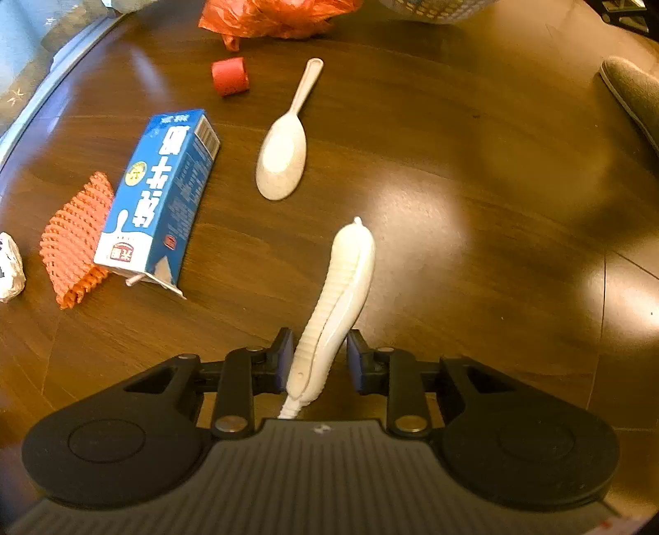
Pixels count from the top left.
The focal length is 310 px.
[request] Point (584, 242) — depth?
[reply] The camera is 17 centimetres from point (584, 242).
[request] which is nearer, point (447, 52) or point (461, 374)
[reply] The closer one is point (461, 374).
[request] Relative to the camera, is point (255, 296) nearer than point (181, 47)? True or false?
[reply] True.
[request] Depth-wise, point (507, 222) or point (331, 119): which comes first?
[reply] Closer: point (507, 222)
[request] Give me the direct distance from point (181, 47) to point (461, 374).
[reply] ~42 centimetres
